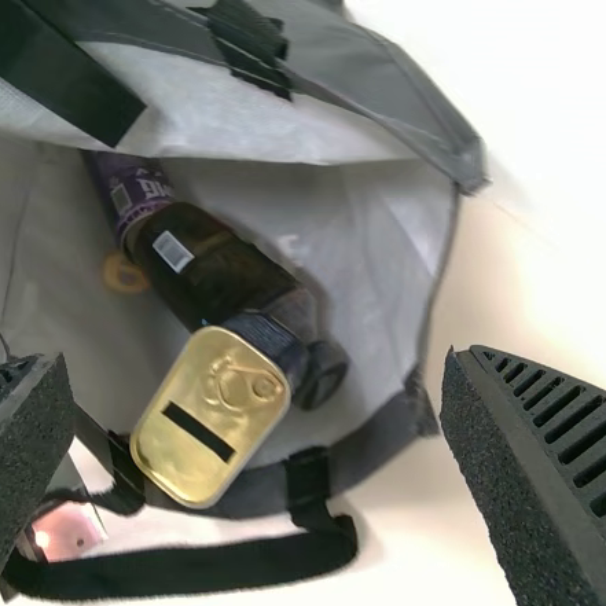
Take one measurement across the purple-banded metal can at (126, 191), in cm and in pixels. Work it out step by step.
True size ≈ 4.9 cm
Edges: (104, 200), (167, 177)
Size in the image = sqrt((167 - 104)^2 + (200 - 177)^2) = 67 px
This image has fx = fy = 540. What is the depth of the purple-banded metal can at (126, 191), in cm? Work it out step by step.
Distance = focal length * true size / size in the image = 540 * 4.9 / 67 = 39.5 cm
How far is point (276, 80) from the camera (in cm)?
20.4
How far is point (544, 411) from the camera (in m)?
0.089
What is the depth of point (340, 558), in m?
0.291
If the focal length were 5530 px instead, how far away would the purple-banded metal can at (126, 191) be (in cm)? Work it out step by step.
Distance = focal length * true size / size in the image = 5530 * 4.9 / 67 = 404.4 cm
